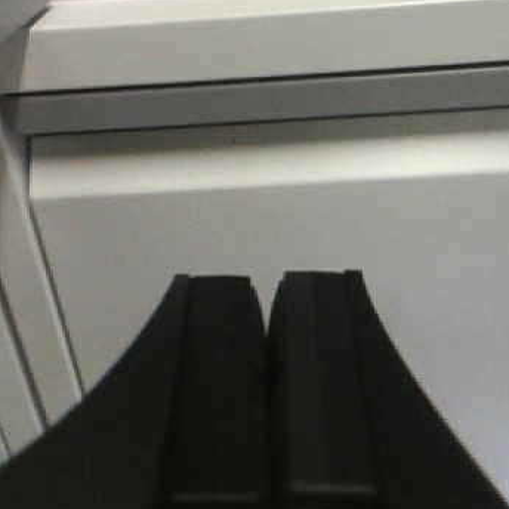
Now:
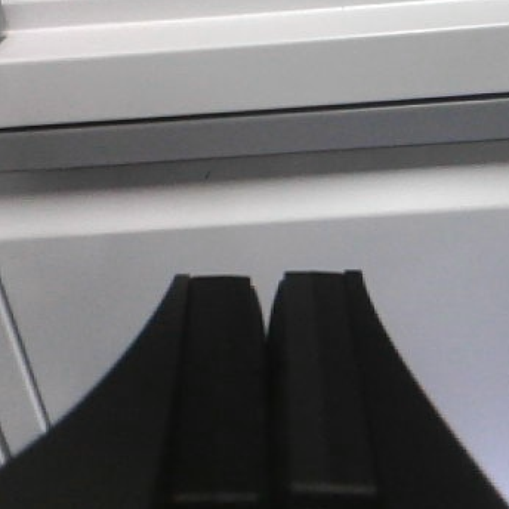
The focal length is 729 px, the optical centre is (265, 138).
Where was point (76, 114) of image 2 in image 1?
[113, 79]
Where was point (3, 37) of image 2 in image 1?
[49, 7]
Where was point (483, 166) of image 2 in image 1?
[490, 132]
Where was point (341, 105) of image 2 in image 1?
[358, 73]
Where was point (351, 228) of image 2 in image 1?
[366, 190]
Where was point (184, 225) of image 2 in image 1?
[211, 186]
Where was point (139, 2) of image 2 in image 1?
out of view
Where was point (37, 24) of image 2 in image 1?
out of view
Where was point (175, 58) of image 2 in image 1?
[205, 27]
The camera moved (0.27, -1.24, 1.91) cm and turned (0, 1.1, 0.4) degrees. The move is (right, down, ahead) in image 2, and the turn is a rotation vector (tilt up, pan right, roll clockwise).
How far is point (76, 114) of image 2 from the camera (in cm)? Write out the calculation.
In image 1: (113, 79)
Lens distortion: small
Without the rotation = (113, 79) rotated by (0, -1.1, -0.4) degrees = (98, 80)
Disparity in y = 80 − 114 = -34 px
Pixels from centre = 80 − 138 = -58 px
Depth = (focal length × move down − pixels from centre × move ahead) ÷ disparity = (729 × (-1.24) − (-58) × 1.91) ÷ (-34) = (-903.96 − (-110.78)) ÷ (-34) = -793.18 ÷ (-34) = 23.3 cm
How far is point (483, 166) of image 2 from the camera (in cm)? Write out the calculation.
In image 1: (490, 132)
Lens distortion: small
Without the rotation = (490, 132) rotated by (0, -1.1, -0.4) degrees = (475, 131)
Disparity in y = 131 − 166 = -35 px
Pixels from centre = 131 − 138 = -7 px
Depth = (focal length × move down − pixels from centre × move ahead) ÷ disparity = (729 × (-1.24) − (-7) × 1.91) ÷ (-35) = (-903.96 − (-13.37)) ÷ (-35) = -890.59 ÷ (-35) = 25.4 cm
